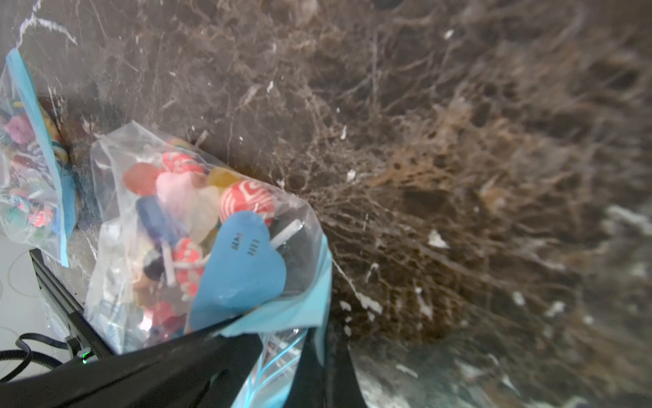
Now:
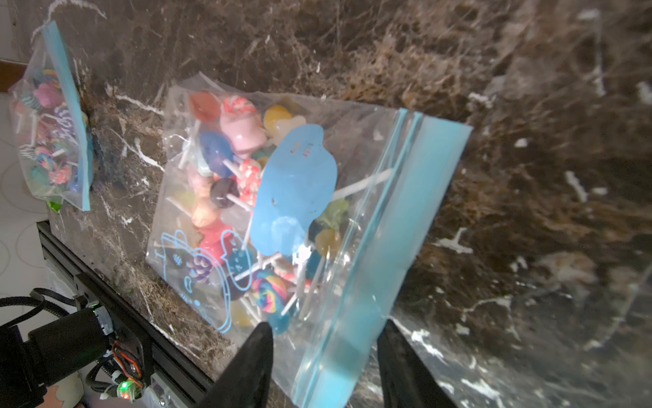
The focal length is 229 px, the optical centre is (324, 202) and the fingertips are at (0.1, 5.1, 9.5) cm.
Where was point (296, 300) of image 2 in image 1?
out of view
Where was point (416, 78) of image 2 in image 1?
[506, 168]
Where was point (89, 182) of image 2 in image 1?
[70, 226]
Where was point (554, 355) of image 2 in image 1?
out of view
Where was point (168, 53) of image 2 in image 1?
[147, 92]
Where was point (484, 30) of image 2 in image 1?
[648, 108]
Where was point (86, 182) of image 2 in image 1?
[64, 228]
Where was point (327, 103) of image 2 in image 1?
[357, 183]
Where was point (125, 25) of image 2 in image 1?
[97, 54]
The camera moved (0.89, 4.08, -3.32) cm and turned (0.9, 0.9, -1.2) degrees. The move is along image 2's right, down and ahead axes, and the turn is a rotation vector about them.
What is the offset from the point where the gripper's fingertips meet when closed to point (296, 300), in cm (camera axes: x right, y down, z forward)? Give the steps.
In image 1: out of view, so can't triangulate
Estimated depth ≈ 11.0 cm
Right of the camera ≈ -1.4 cm
Down from the camera ≈ 4.4 cm
From the fingertips = (right, down, depth) - fingertips = (-1.4, 4.4, 11.0) - (0.1, 5.1, 9.5) = (-1.5, -0.7, 1.5) cm
Would the fingertips close on that exact spot? no
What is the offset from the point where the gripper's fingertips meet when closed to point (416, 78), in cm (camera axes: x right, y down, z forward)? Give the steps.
In image 1: (506, 168)
Lens distortion: small
Corrected for the turn = (506, 168) rotated by (-0.9, -0.9, 1.2) degrees = (500, 176)
Disparity in y = 176 - 78 = 98 px
Pixels from centre = 176 - 202 = -26 px
Depth = (focal length · move down - pixels from centre · move ahead) / disparity = (229 · 4.08 - (-26) · (-3.32)) / 98 = (934.32 - 86.32) / 98 = 848 / 98 = 8.7 cm
Right of the camera ≈ 3.5 cm
Down from the camera ≈ -4.4 cm
From the fingertips = (right, down, depth) - fingertips = (3.5, -4.4, 8.7) - (0.1, 5.1, 9.5) = (3.4, -9.5, -0.8) cm
Would the fingertips close on that exact spot? no
